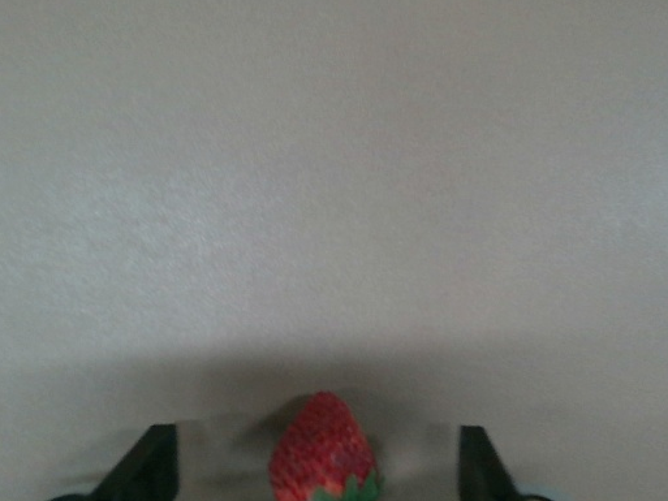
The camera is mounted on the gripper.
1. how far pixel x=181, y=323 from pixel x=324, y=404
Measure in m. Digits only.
0.051
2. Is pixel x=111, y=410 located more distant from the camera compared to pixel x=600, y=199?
No
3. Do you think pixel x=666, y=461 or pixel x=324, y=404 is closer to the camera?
pixel x=324, y=404
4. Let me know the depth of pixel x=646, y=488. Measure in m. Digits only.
0.175
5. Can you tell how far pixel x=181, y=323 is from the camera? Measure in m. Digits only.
0.159
